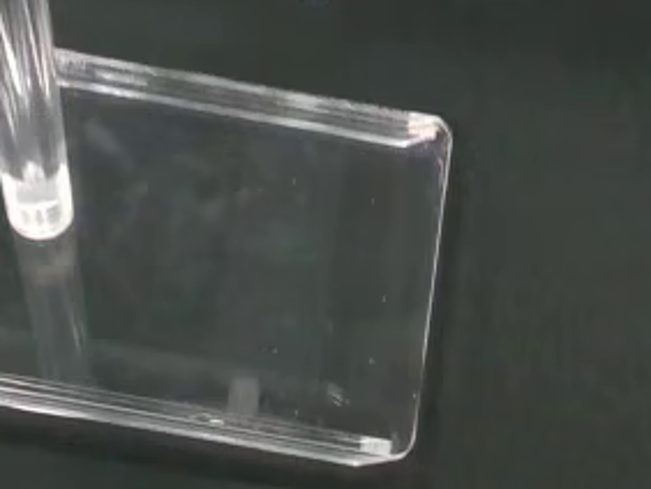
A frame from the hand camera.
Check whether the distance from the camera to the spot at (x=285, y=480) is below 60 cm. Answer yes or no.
Yes.
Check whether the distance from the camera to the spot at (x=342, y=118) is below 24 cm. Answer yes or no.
No.
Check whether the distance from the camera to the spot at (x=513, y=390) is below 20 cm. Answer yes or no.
No.
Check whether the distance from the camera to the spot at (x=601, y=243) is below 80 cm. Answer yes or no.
Yes.
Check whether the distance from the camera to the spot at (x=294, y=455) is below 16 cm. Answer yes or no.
No.
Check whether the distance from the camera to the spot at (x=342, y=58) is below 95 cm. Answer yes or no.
Yes.
